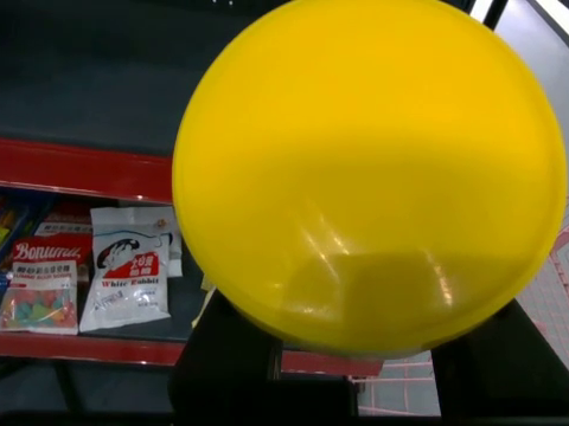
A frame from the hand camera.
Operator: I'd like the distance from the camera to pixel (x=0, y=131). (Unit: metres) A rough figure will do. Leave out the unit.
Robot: 0.33
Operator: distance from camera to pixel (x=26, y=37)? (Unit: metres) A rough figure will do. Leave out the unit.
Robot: 0.44
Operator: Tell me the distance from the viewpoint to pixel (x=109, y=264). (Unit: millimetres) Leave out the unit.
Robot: 692
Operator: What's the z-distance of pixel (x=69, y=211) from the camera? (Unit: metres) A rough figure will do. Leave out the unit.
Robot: 0.78
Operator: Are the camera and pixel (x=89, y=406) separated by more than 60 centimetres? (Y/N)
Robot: Y.
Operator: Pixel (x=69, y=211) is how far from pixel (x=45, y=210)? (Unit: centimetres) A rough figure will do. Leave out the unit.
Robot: 6
